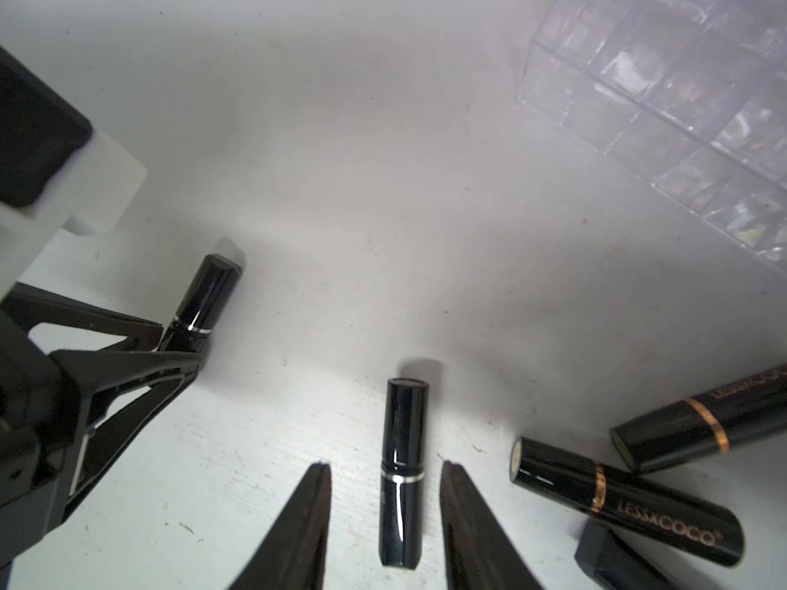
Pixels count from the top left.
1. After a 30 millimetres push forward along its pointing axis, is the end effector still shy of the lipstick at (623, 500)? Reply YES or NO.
NO
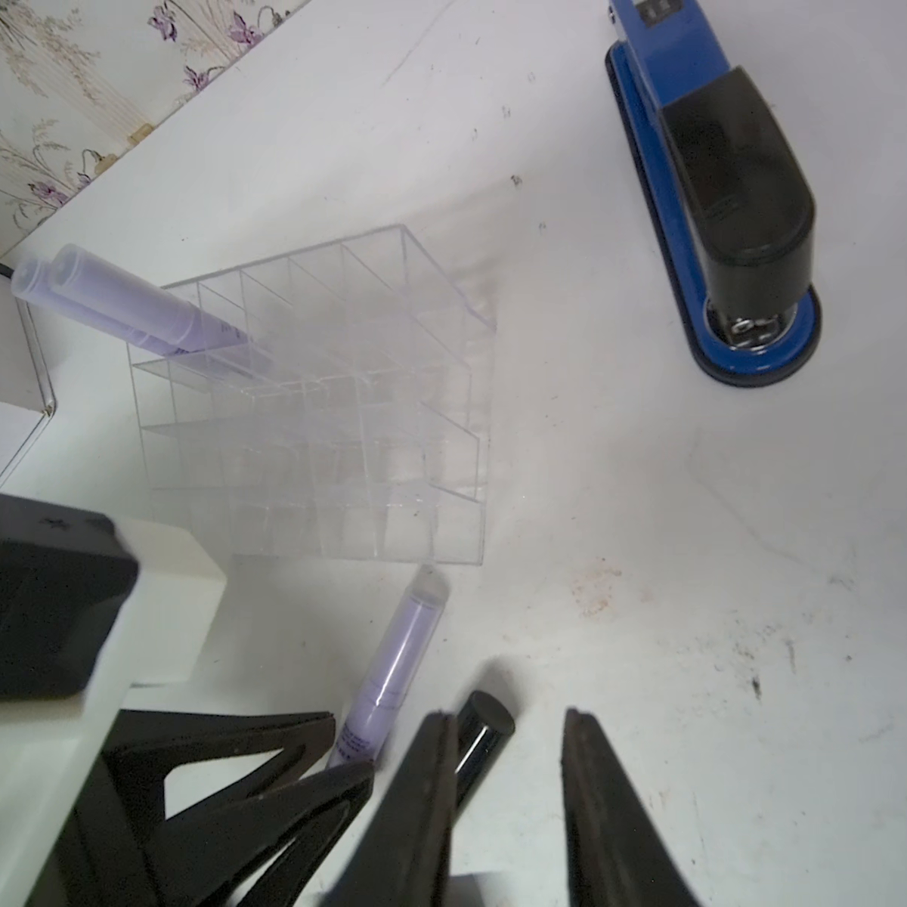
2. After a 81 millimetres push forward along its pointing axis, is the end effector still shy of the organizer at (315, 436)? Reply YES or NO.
YES
